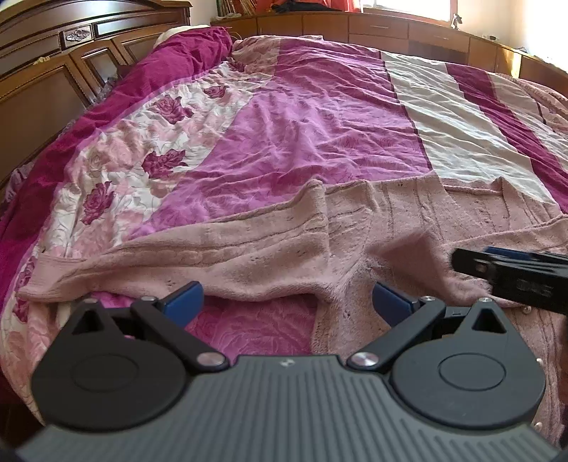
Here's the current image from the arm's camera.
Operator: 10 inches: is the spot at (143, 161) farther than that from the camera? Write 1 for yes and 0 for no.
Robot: 1
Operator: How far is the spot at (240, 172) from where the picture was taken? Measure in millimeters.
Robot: That's 412 millimeters.
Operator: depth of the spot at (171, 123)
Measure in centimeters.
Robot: It's about 58.9 centimeters away.
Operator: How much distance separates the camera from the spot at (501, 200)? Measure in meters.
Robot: Depth: 0.328 meters.
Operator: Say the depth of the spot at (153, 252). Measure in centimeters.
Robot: 26.1 centimeters from the camera.
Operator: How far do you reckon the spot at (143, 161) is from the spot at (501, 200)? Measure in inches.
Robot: Looks like 25.5 inches.
